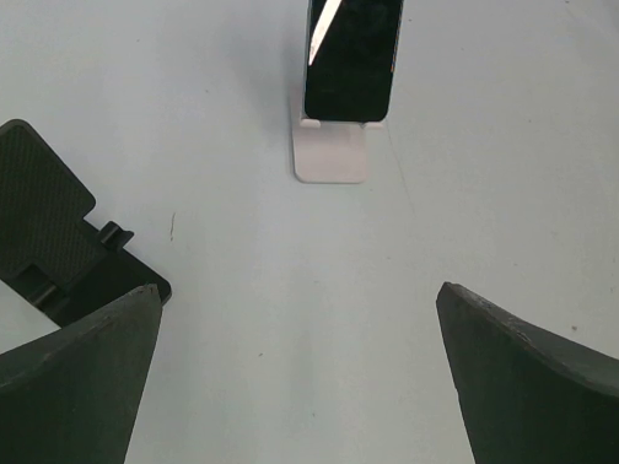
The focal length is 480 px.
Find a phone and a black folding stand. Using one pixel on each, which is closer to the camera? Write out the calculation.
Phone: pixel (355, 21), depth ~ 36.0 cm
Black folding stand: pixel (17, 217), depth ~ 26.9 cm
Comparison: 26.9 < 36.0
Closer: black folding stand
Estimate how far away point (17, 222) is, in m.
0.27
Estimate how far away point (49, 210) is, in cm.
28.1
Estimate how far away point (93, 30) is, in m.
0.47
